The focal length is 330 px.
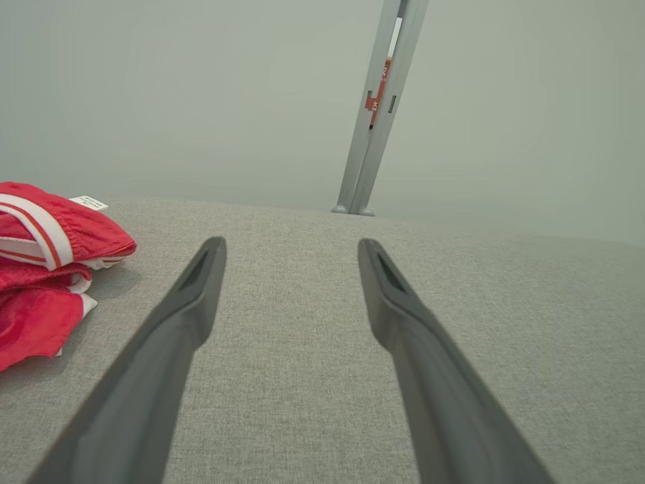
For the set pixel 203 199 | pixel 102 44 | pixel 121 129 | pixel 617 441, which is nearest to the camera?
pixel 617 441

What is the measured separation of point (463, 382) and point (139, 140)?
736 mm

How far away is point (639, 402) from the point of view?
0.918ft

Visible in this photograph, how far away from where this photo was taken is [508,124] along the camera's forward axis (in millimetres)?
744

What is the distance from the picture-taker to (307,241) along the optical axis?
37.9 centimetres

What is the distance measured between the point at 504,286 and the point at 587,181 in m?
0.69

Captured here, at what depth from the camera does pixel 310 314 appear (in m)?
0.28

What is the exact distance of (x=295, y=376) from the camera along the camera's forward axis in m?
0.23

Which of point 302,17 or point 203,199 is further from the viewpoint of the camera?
point 203,199

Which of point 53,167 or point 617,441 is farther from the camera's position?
point 53,167

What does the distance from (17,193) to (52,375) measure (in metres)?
0.13

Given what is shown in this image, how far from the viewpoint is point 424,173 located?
778mm

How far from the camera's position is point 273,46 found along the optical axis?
0.58 meters

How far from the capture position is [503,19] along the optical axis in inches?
24.69

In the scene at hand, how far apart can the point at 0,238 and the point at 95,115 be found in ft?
1.78

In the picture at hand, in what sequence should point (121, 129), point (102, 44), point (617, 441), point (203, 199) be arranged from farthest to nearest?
point (203, 199) → point (121, 129) → point (102, 44) → point (617, 441)

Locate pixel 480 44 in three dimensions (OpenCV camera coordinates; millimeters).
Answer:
(300, -379, 644)

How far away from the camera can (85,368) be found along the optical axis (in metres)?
0.20

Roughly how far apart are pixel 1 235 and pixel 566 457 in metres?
0.39

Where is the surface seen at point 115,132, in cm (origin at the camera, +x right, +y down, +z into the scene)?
(-42.4, -22.5, 61.5)

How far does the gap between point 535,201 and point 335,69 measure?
60.1 centimetres

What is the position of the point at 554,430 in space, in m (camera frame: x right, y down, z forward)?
(0.159, 0.130, 0.242)

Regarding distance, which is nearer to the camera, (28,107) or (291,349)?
(291,349)
